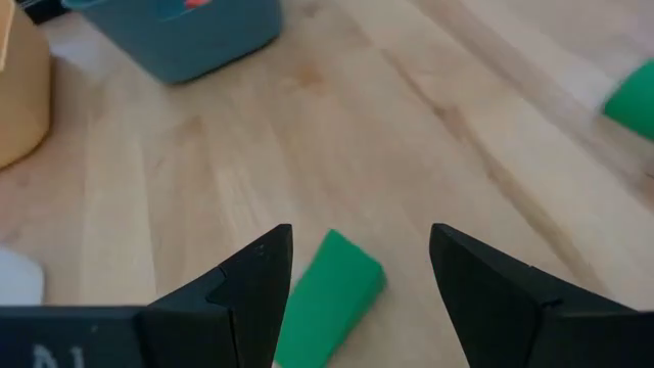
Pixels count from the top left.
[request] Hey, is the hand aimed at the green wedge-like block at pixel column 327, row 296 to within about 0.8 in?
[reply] no
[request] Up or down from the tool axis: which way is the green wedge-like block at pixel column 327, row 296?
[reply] down
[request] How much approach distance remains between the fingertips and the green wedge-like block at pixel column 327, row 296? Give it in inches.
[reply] 0.8
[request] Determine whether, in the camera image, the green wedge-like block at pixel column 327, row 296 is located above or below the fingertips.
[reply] below
